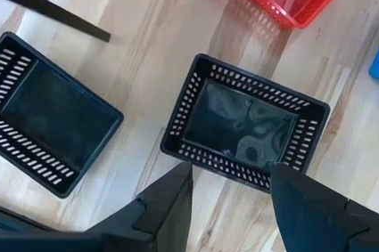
- Let me know the depth of the black basket located at (244, 128). No need to be exact.
- Roughly 365 mm from the viewpoint.
- How far do I need to slide sideways to line up with the black basket located at (244, 128)? No need to be exact.
- Estimate: 32 mm to the right.
